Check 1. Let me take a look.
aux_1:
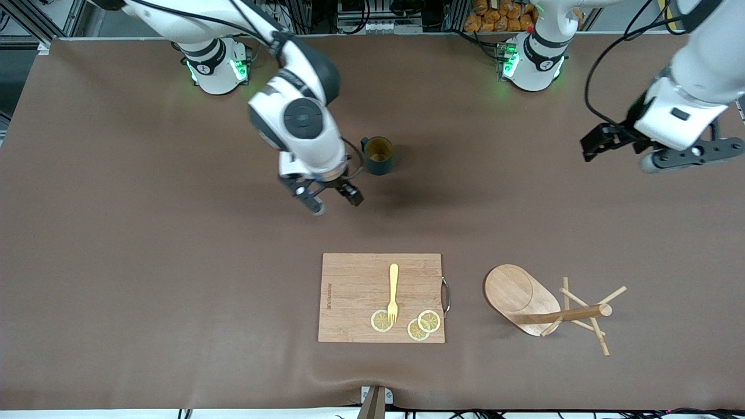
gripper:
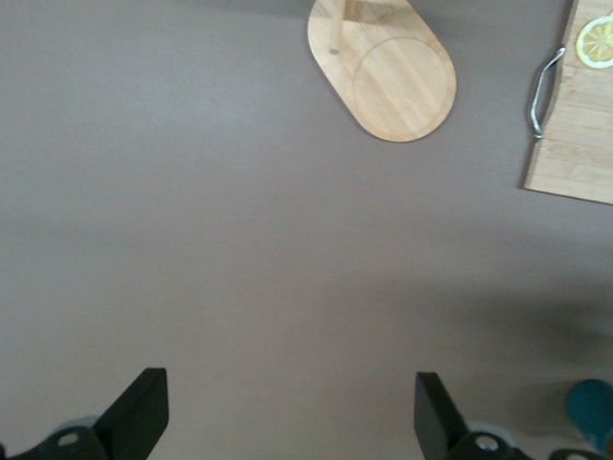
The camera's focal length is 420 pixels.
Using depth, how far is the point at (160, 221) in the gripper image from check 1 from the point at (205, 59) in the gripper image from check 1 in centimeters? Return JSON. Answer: {"answer_cm": 22.8}
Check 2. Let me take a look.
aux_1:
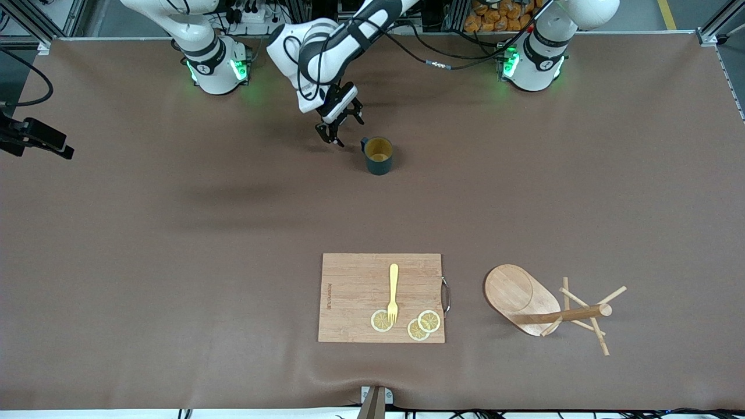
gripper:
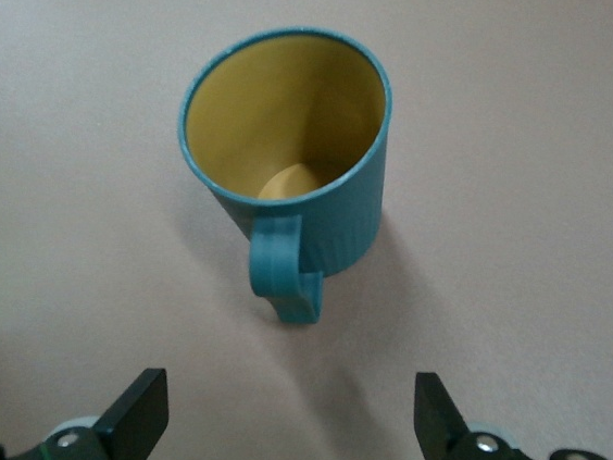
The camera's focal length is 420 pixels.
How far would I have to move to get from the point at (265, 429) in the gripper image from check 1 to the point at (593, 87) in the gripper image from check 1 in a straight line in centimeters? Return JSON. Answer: {"answer_cm": 64.8}
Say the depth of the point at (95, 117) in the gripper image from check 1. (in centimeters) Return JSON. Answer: {"answer_cm": 58.1}
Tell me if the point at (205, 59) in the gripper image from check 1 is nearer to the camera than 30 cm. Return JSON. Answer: {"answer": false}
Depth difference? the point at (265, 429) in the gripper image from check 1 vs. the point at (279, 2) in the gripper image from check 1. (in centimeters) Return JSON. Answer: {"answer_cm": 10.2}
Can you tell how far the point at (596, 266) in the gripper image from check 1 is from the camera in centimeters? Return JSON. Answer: {"answer_cm": 55.7}
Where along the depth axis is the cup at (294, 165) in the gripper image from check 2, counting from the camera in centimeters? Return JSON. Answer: {"answer_cm": 25.5}
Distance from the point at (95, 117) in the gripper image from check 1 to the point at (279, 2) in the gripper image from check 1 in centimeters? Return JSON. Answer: {"answer_cm": 29.2}
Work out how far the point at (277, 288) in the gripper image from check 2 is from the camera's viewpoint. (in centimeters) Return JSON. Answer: {"answer_cm": 14.9}
